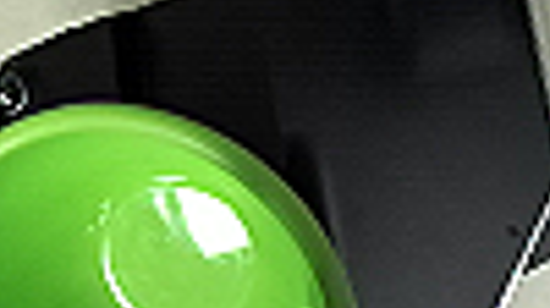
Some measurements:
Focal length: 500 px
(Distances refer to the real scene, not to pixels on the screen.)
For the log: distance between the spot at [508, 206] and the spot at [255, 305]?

Approx. 294 mm.

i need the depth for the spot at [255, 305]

Approx. 170 mm.

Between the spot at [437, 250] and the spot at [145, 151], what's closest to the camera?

The spot at [145, 151].

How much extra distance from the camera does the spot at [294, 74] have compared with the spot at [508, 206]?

Approx. 62 mm.

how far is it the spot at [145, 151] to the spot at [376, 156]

Approx. 301 mm.

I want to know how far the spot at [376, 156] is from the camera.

Approx. 434 mm.

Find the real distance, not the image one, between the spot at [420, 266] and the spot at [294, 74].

Approx. 200 mm.

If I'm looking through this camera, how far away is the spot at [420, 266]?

Approx. 424 mm.

